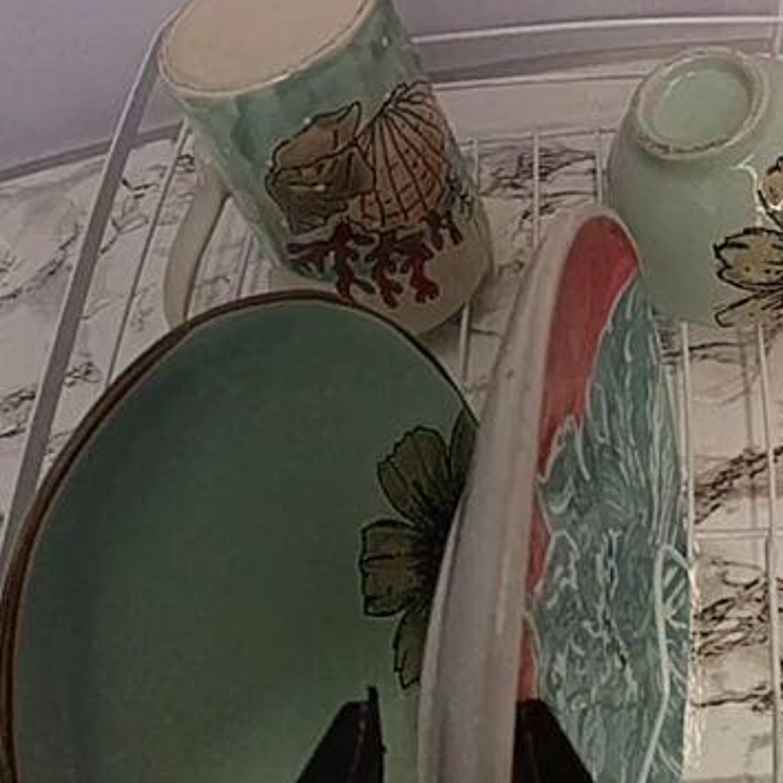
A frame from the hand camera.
Horizontally, the floral mug near (288, 65) falls on this side of the gripper in the photo: left
From the pale green dish near (226, 567), the jaws are off to the right as seen in the photo.
In image terms, the vertical direction the pale green dish near (226, 567) must move to reach the floral mug near (288, 65) is up.
